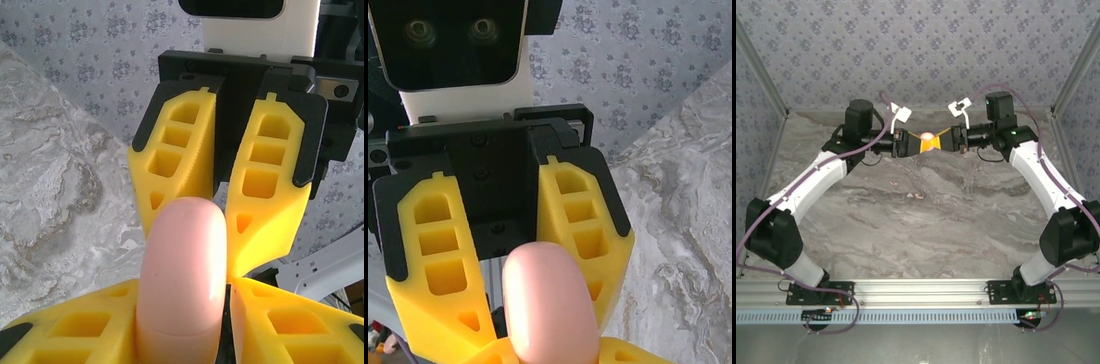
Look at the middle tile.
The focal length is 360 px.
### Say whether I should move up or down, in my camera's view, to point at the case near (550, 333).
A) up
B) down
A)

